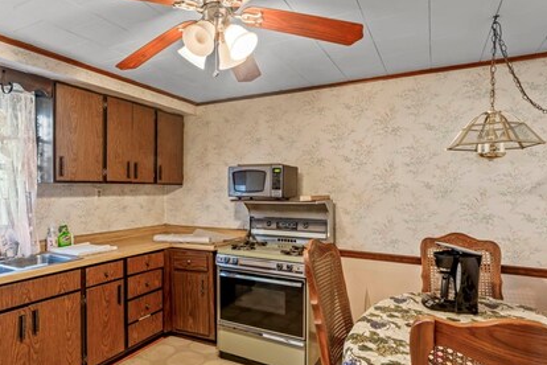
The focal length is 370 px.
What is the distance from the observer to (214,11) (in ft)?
5.01

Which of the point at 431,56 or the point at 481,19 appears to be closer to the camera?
the point at 481,19

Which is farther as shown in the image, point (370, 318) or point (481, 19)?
point (481, 19)

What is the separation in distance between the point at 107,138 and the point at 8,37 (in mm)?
1143

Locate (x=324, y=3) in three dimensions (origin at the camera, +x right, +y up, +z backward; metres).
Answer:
(0.24, 0.92, -1.90)

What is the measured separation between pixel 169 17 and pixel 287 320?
2225mm

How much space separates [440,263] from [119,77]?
272cm

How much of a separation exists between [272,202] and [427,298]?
1.52 meters

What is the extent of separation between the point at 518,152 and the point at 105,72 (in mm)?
3220

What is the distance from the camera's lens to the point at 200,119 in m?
4.06

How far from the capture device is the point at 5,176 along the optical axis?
244 cm

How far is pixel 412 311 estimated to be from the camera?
1978 millimetres

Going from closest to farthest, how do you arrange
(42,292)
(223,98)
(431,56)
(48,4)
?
(48,4)
(42,292)
(431,56)
(223,98)

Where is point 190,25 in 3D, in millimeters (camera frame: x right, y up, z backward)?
(-344, 638, -1442)

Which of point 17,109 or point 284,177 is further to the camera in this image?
point 284,177

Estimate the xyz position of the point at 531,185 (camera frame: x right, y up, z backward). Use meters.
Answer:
(1.80, -0.02, -2.89)

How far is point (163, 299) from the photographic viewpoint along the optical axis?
328cm

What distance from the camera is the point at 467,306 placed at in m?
1.94

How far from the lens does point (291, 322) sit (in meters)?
2.79

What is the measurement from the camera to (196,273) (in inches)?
128

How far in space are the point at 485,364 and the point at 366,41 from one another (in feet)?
6.72

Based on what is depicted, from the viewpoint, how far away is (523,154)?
2.91m

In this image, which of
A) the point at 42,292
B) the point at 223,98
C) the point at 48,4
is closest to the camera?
the point at 48,4
